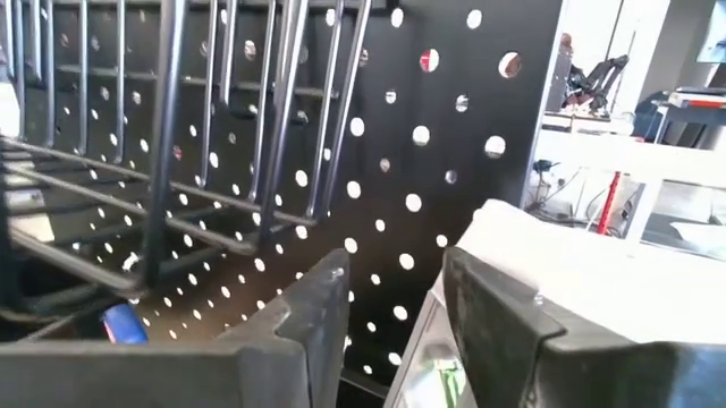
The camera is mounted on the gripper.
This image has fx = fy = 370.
Question: Find the gripper displacement, left-right and up-down in the camera view, that aligns it with the thin metal rod near x=338, y=135. Measure in millimeters. Roughly is fine. Tell me briefly.
Answer: 20 mm left and 30 mm up, then it's aligned.

Question: distance from camera to the thin metal rod near x=338, y=135 (millimeters)? Roughly is fine. Tell me briefly.
Answer: 144 mm.

